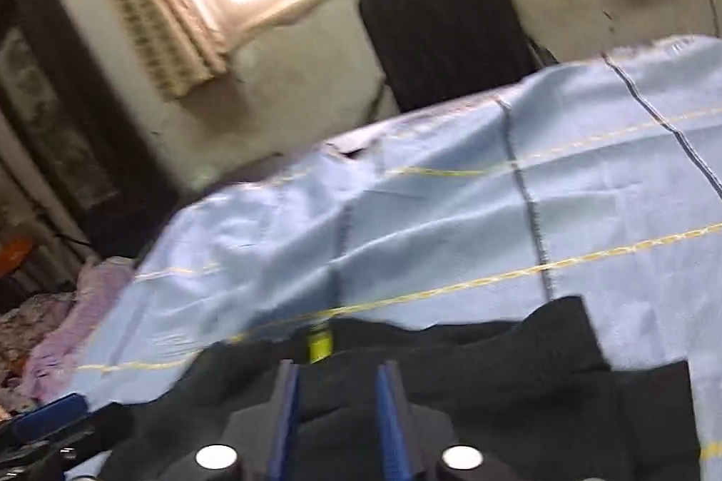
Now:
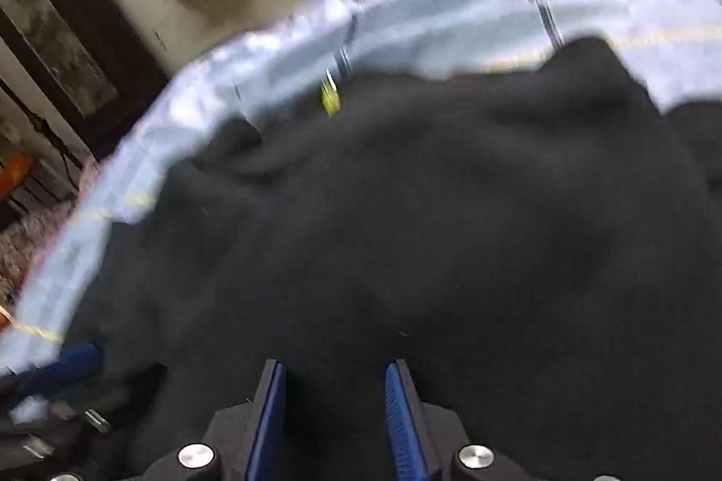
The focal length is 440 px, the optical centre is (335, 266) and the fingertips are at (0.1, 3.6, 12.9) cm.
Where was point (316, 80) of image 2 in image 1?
[309, 292]
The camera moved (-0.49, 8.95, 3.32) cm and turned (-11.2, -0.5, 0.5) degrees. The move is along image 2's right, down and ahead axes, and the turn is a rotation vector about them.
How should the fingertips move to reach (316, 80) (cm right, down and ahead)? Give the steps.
Same point in image 1: (309, 292)
Lens distortion: too large to triangulate
Estimated depth: about 28.8 cm
Right of the camera: about -1.3 cm
Down from the camera: about -13.0 cm
From the fingertips = (right, down, depth) - fingertips = (-1.3, -13.0, 28.8) - (0.1, 3.6, 12.9) = (-1.4, -16.6, 15.9) cm
Between the fingers? no
